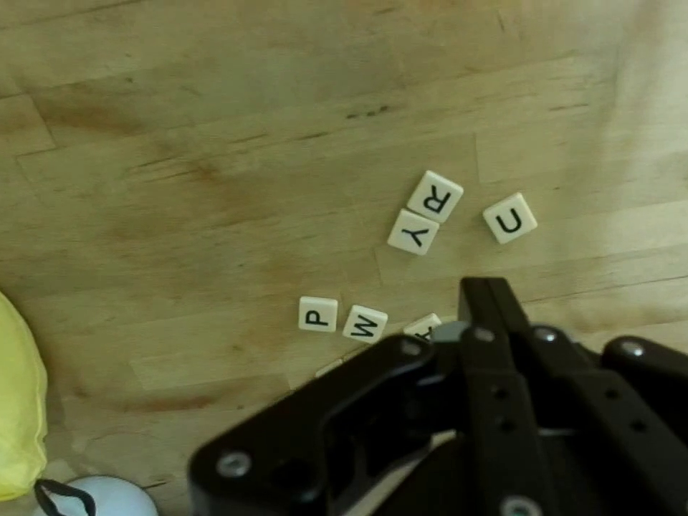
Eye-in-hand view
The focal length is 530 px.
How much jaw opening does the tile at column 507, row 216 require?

Roughly 1.9 cm

